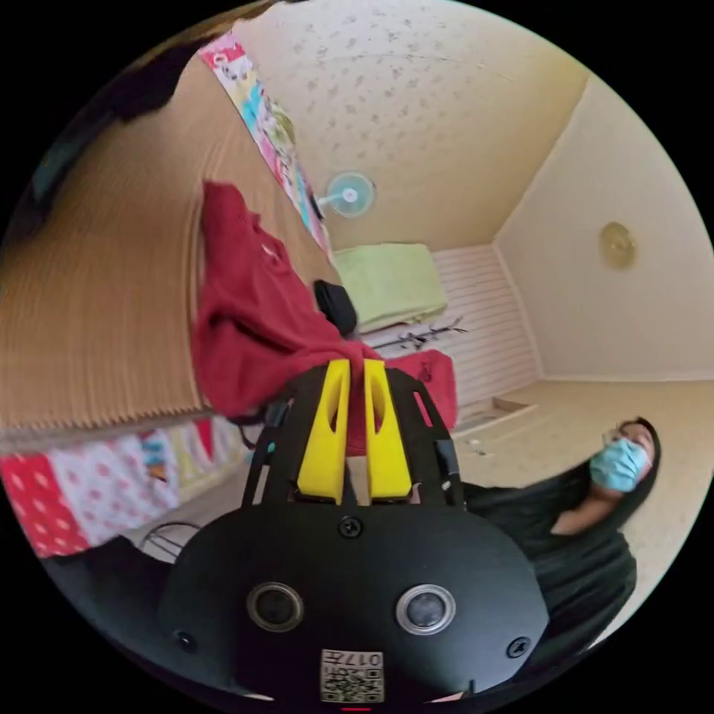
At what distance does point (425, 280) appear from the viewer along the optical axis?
2306mm

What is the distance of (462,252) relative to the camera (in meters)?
2.525

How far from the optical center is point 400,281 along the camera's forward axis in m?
2.280

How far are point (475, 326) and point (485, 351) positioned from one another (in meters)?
0.342

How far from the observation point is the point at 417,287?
229.3cm

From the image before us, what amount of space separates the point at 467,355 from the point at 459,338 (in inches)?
9.57

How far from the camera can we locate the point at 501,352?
2402 millimetres

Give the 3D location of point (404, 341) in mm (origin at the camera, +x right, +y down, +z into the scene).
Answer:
(546, -275, 2610)

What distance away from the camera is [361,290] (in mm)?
2250

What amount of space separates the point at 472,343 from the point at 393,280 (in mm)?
1284

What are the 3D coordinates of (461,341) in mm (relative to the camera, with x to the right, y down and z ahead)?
(1276, -269, 2500)

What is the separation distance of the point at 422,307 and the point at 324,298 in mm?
1797

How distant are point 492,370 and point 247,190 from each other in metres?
2.909

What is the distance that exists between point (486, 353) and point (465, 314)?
1.873 ft

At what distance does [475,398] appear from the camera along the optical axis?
8.046 feet

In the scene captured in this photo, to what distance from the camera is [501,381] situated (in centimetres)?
239.1

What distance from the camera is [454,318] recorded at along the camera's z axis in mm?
2516

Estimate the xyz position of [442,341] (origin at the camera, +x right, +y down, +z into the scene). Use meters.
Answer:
(1.027, -0.276, 2.531)
